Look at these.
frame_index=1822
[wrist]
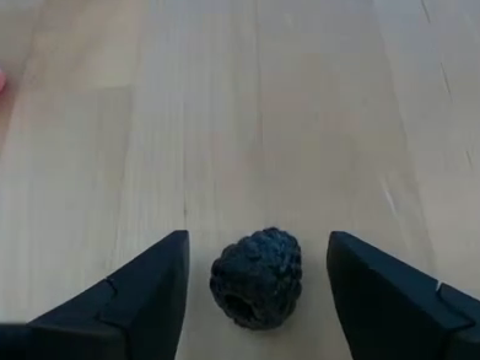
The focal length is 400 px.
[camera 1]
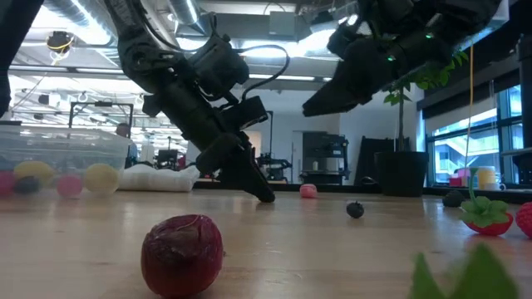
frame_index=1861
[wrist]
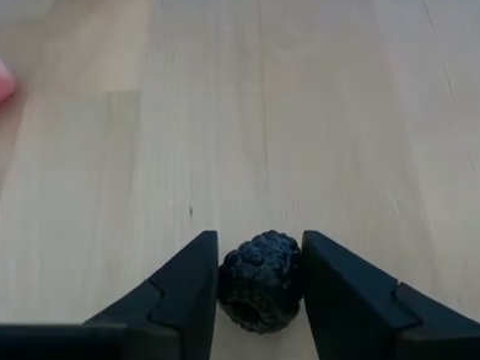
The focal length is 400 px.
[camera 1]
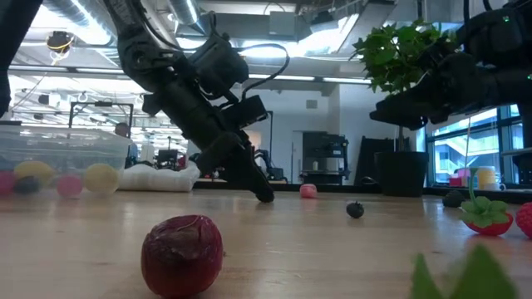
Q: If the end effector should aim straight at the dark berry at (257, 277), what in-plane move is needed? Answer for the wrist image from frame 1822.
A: Move the gripper 0.002 m left and 0.001 m down.
